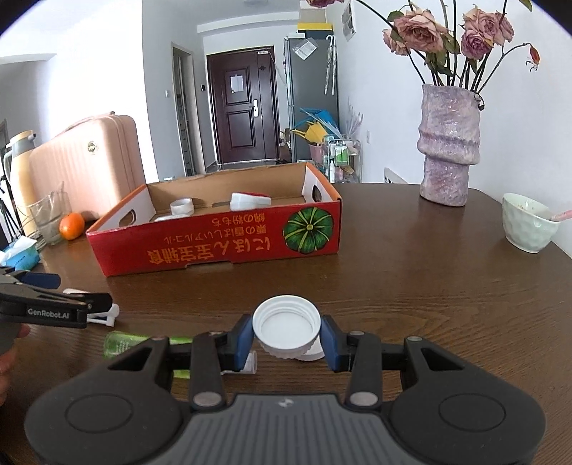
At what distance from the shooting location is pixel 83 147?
407 millimetres

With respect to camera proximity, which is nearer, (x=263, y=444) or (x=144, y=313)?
(x=263, y=444)

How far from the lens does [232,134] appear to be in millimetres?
4339

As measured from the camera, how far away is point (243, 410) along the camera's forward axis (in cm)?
5.2

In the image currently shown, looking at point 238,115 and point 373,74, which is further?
point 238,115

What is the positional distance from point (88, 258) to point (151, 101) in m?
2.728

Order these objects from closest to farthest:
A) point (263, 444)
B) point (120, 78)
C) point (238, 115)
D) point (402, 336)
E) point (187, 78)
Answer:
point (263, 444) → point (402, 336) → point (120, 78) → point (187, 78) → point (238, 115)

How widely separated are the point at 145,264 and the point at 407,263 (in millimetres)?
329

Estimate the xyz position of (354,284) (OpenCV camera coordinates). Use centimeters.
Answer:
(7.2, 2.8, 27.6)

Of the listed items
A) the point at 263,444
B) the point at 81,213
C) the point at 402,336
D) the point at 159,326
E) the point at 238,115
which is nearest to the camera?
the point at 263,444

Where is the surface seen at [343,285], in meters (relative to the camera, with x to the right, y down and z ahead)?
(0.059, 0.029, 0.276)

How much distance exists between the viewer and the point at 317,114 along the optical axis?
2275 millimetres

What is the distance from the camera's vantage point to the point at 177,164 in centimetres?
305.5

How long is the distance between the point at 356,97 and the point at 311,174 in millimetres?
1836

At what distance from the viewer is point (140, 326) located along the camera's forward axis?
23.5cm

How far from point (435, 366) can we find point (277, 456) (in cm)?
6.2

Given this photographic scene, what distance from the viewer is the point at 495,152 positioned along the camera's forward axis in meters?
0.485

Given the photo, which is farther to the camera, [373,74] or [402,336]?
[373,74]

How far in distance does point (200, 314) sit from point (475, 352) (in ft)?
0.858

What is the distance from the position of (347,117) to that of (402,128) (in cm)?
129.0

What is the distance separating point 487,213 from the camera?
436 millimetres

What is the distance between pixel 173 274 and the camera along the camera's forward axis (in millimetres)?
310

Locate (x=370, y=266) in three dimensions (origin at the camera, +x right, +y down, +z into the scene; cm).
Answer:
(9.7, 0.9, 30.2)
